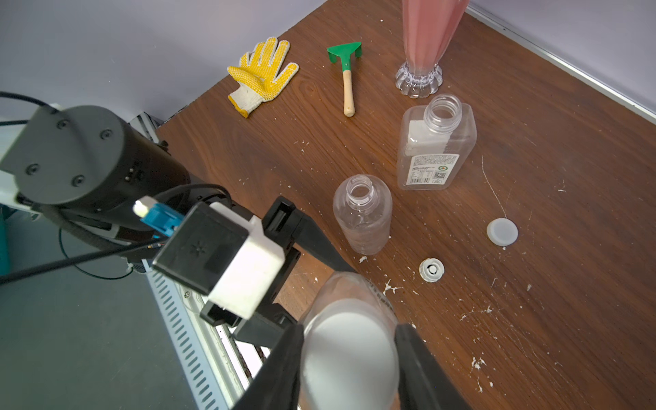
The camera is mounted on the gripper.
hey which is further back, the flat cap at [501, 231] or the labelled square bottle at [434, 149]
The flat cap is further away.
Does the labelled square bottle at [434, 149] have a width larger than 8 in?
No.
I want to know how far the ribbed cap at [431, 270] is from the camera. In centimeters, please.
Roughly 34.9 cm from the viewpoint.
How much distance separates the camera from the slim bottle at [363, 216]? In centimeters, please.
Somewhere near 25.9 cm.
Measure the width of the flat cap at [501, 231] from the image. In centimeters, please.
My estimate is 4.8 cm.
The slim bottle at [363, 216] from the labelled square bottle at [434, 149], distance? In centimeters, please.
13.1 cm
